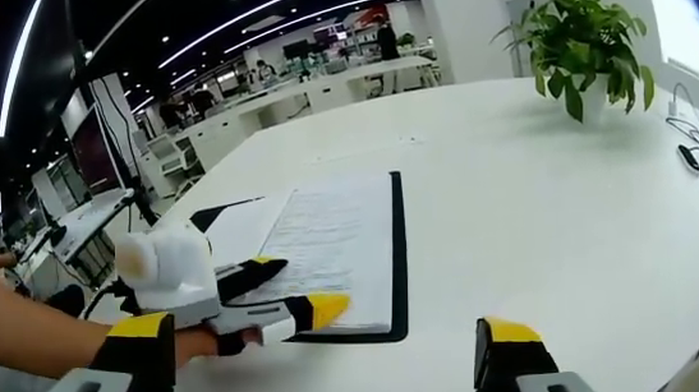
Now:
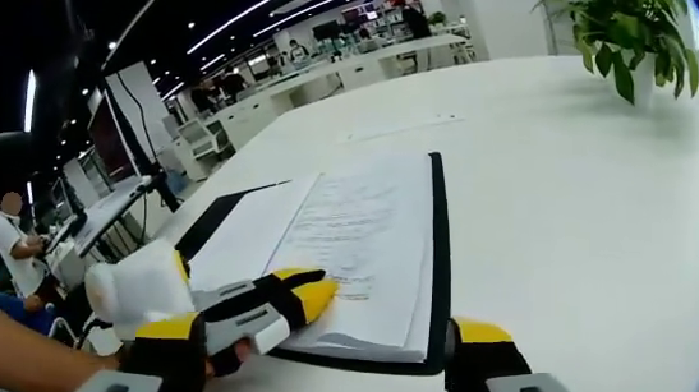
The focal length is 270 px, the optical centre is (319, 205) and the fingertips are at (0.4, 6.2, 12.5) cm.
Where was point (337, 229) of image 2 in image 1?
[312, 235]
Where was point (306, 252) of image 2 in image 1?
[286, 254]
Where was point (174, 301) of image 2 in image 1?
[205, 275]
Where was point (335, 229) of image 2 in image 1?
[310, 235]
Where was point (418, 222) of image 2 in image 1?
[380, 230]
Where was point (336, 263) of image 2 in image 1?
[312, 263]
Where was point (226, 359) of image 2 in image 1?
[234, 340]
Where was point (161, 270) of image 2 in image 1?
[193, 245]
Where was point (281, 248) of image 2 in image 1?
[264, 252]
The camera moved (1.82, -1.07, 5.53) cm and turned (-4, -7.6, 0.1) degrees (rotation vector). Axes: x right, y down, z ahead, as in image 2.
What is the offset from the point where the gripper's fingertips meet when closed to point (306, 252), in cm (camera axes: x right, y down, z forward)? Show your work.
Match in image 1: (286, 254)
Lens distortion: too large to triangulate
Depth by eye ≈ 30.0 cm
Right of the camera = (x − centre x) × depth ÷ focal length = (306 − 319) × 30.0 ÷ 270 = -1.4 cm
Down from the camera = (y − centre y) × depth ÷ focal length = (252 − 205) × 30.0 ÷ 270 = 5.2 cm
Offset = (right, down, depth) − fingertips = (-1.4, 5.2, 30.0) − (0.4, 6.2, 12.5) = (-1.8, -1.0, 17.5) cm
Between the fingers? no
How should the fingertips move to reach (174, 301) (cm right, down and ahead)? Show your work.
Match in image 1: (205, 275)
Lens distortion: too large to triangulate
Depth by eye ≈ 14.4 cm
Right of the camera ≈ -9.1 cm
Down from the camera ≈ 6.0 cm
Offset = (right, down, depth) − fingertips = (-9.1, 6.0, 14.4) − (0.4, 6.2, 12.5) = (-9.5, -0.2, 1.9) cm
Between the fingers? no
